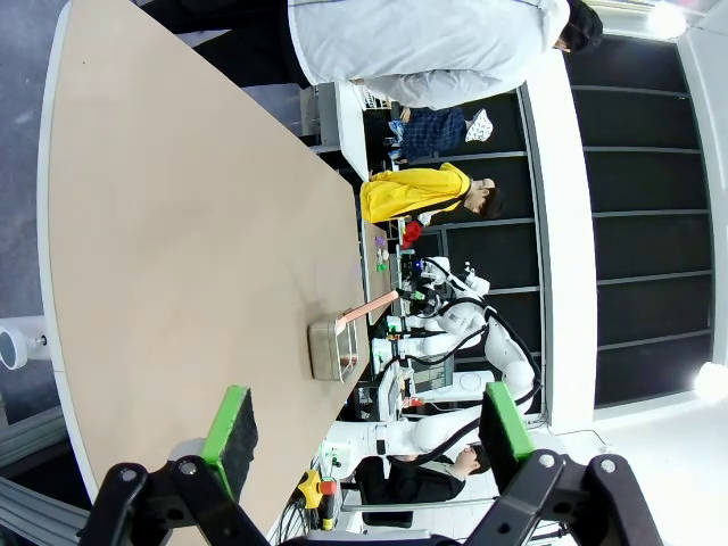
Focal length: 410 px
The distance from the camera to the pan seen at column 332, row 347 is 72 centimeters.
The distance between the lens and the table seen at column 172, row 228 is 35 centimeters.
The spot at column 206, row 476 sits 9 centimeters from the camera.
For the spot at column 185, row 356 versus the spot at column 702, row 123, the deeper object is the spot at column 702, row 123.
